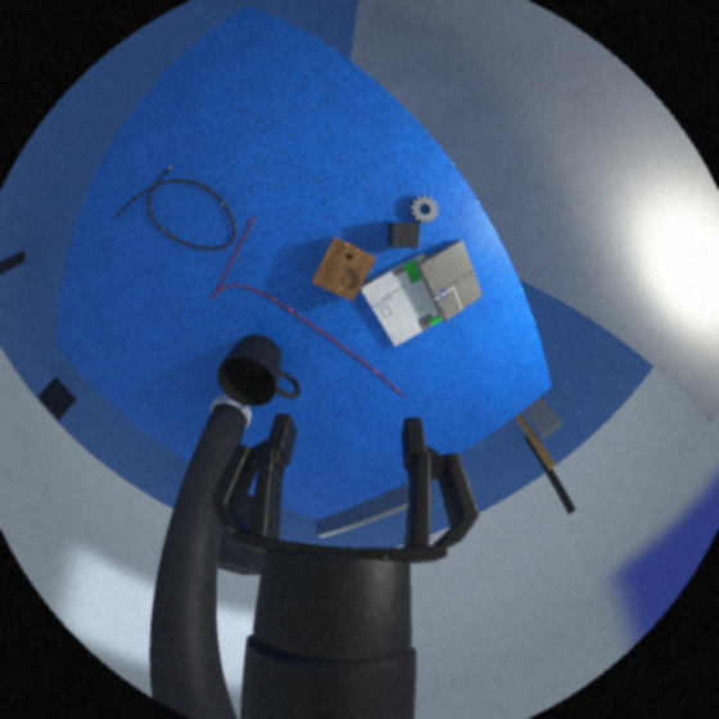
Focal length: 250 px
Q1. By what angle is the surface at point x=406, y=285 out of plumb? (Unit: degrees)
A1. about 90°

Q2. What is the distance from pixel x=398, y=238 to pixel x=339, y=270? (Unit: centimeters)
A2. about 9 cm

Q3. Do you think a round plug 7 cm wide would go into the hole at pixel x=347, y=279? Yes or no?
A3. no

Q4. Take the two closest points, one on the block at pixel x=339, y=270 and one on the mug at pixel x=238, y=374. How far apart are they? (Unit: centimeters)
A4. about 12 cm

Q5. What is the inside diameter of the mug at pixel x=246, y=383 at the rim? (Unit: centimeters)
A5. about 9 cm

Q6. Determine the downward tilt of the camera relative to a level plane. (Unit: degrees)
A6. about 57°

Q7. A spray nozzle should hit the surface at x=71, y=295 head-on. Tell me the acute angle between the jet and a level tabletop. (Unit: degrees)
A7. about 90°

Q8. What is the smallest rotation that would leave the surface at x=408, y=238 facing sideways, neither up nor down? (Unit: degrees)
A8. about 90°

